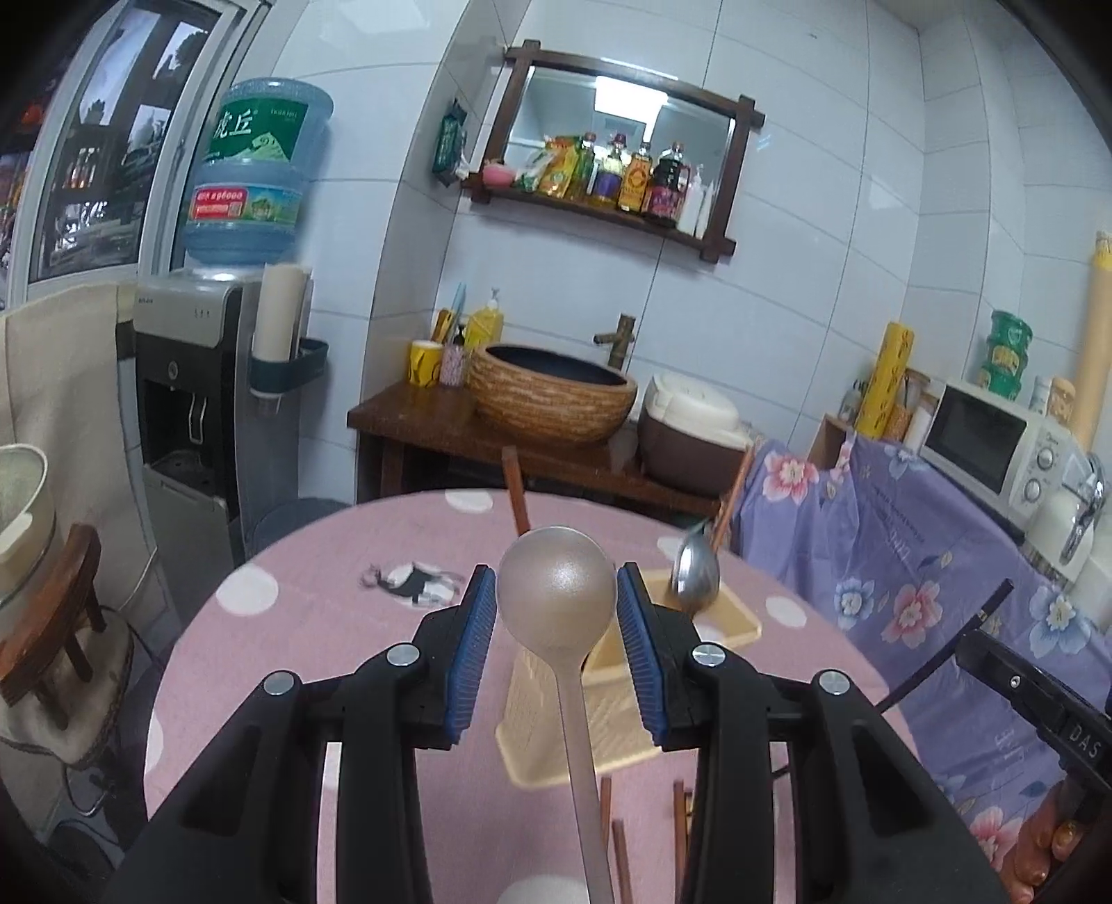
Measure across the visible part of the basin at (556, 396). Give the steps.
Actual span ≈ 36.1 cm
Edges: (464, 381), (628, 415)
Span in pixels = √((628 − 464)² + (415 − 381)²) = 167 px
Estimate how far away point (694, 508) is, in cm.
83.1
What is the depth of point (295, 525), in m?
0.81
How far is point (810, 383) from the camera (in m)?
1.18
